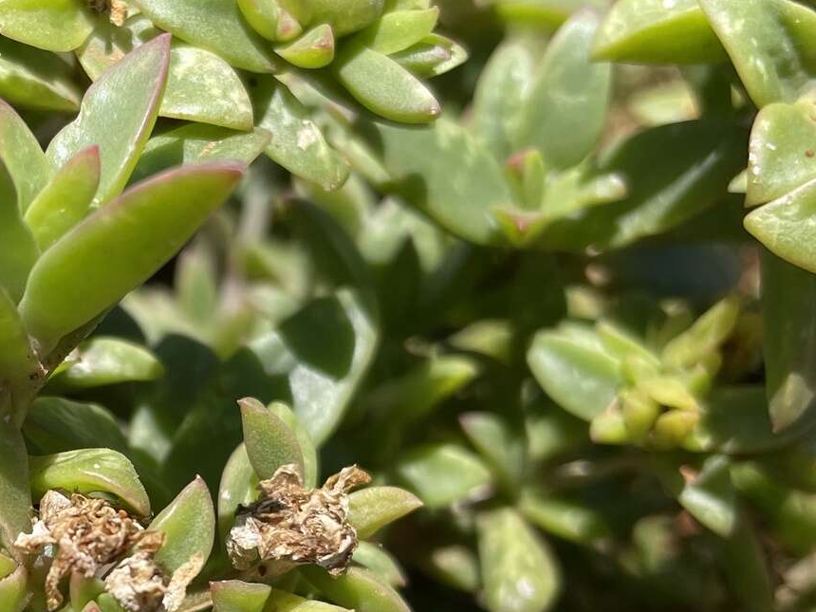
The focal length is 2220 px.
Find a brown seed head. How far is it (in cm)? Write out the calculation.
Pixel: (295, 525)
Opposite edges: (230, 556), (367, 480)
Span in pixels = sqrt((367 - 230)^2 + (556 - 480)^2) = 157 px
Real span: about 1.5 cm
Depth = focal length * real span / span in pixels = 2220 * 1.5 / 157 = 21.2 cm
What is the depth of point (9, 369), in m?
0.207
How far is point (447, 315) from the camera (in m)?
0.279
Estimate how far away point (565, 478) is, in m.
0.272
